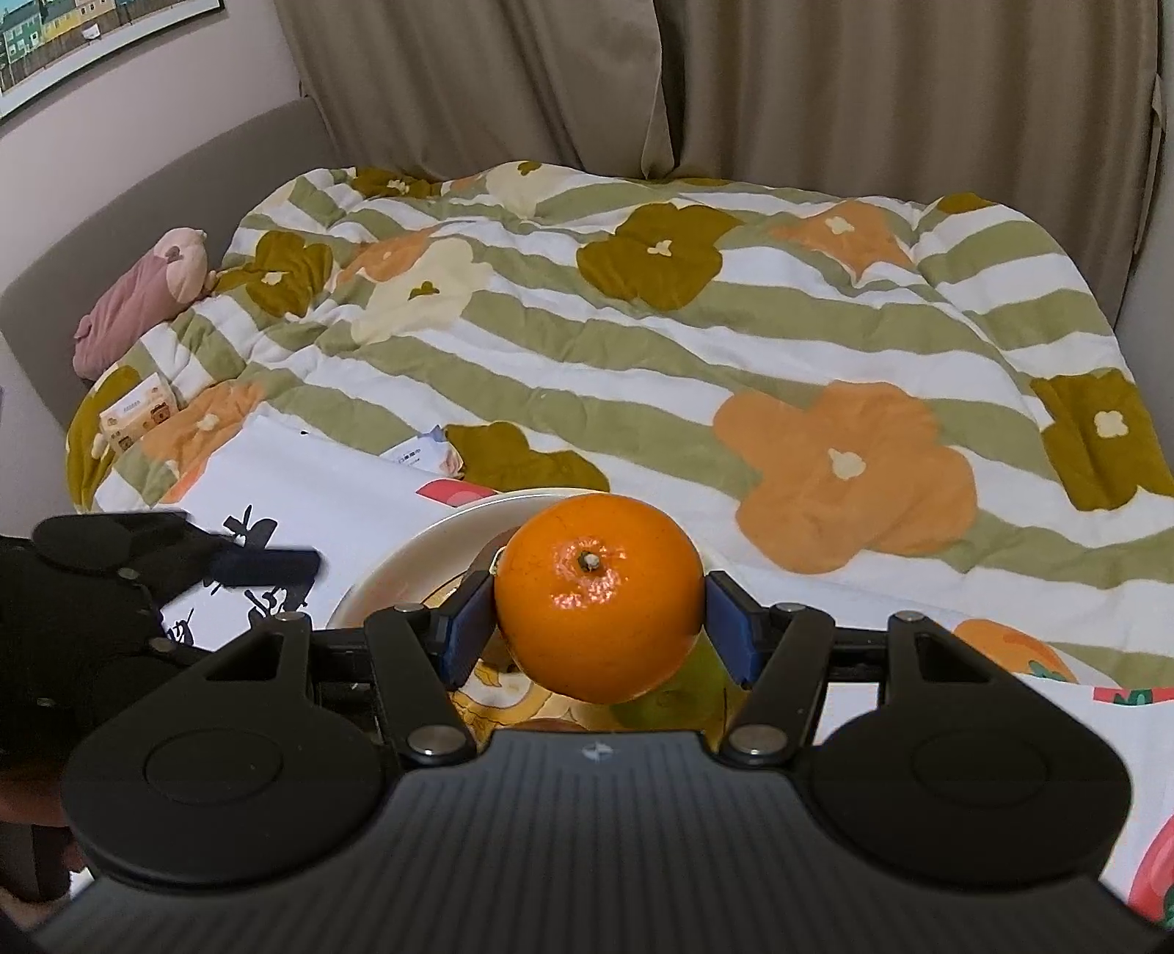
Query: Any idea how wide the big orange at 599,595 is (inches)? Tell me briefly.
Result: The width across the big orange at 599,595 works out to 2.0 inches.
